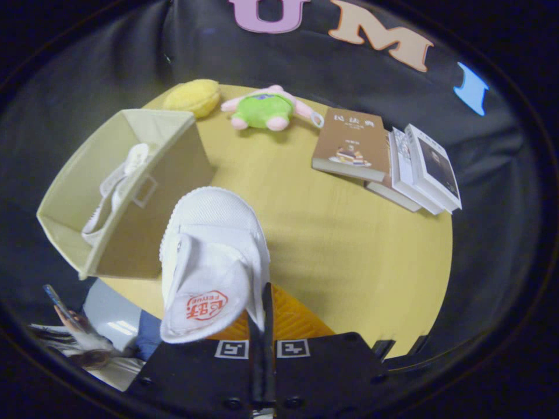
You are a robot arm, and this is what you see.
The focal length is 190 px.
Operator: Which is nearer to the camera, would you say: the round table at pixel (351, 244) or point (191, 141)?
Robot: point (191, 141)
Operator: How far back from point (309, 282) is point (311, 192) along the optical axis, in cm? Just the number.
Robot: 8.3
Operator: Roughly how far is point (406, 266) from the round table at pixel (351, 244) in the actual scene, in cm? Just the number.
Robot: 15.9
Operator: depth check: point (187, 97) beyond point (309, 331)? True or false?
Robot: True
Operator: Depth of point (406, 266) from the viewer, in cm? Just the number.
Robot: 34.1
